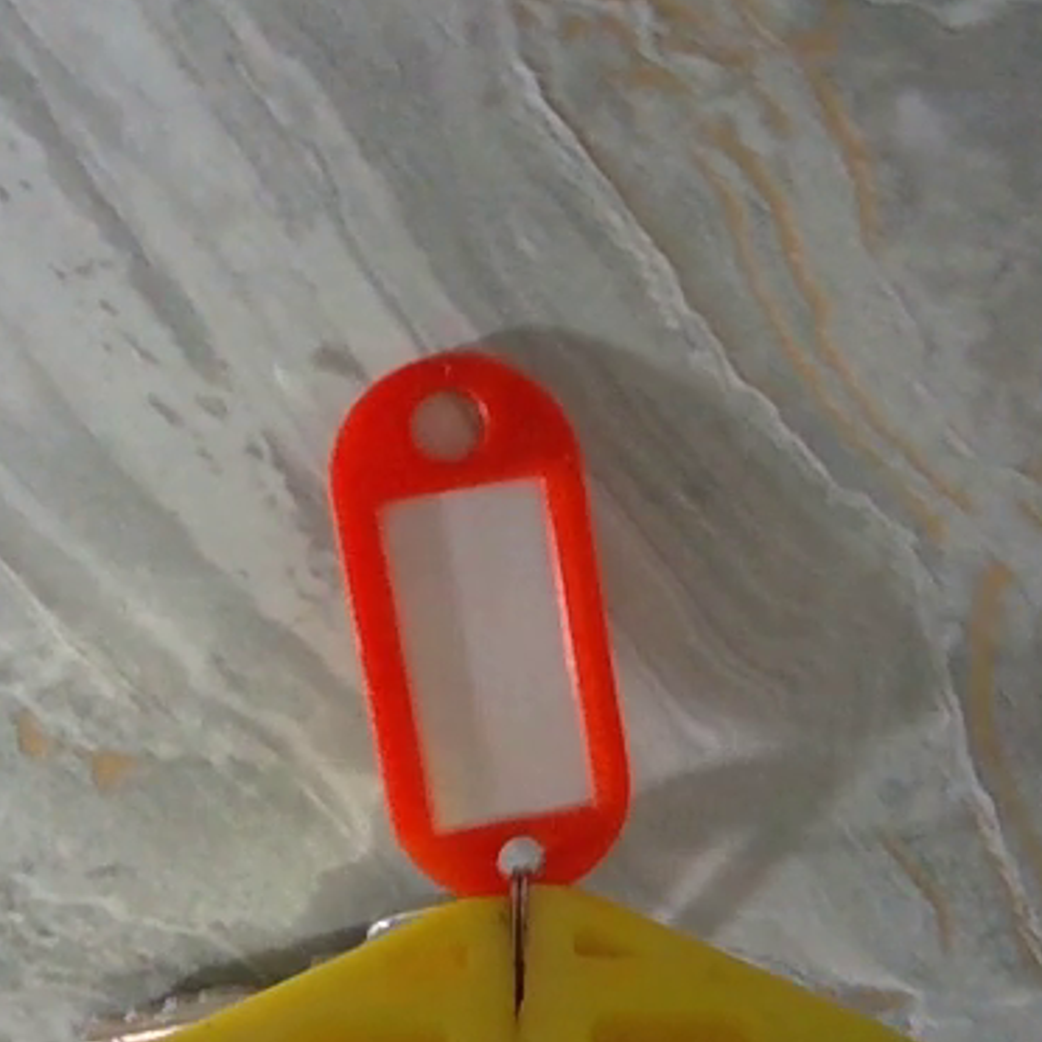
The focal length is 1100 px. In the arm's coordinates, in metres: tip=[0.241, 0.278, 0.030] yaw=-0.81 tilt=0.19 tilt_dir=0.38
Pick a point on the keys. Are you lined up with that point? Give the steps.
Keys: pixel (477, 623)
Going straight down, the gripper lands at: (508, 887)
Gap right in the image ~ -0.002 m
Gap up in the image ~ 0.025 m
Image right, in the arm's axes = (cos(yaw), sin(yaw)) = (cos(-0.81), sin(-0.81)) = (0.689, -0.724)
Image up, in the arm's axes = (-sin(yaw), cos(yaw)) = (0.724, 0.689)
Move = gap right * image right + gap up * image up = -0.002 * (0.689, -0.724) + 0.025 * (0.724, 0.689) = (0.017, 0.019) m
Goal = tip + move = (0.241, 0.278) + (0.017, 0.019) = (0.258, 0.297) m
Length of the move = sqrt(0.017**2 + 0.019**2) = 0.025 m
Lined up (within 0.02 m)? 0.025 >= 0.02, so no
